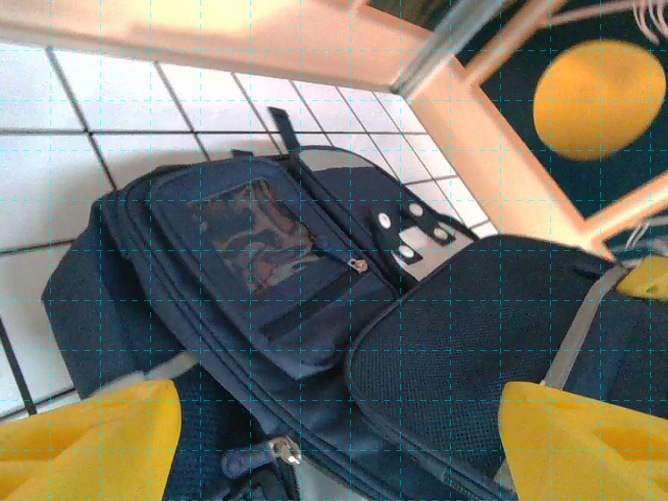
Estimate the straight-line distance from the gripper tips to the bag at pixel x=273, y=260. Around 19.4 centimeters.
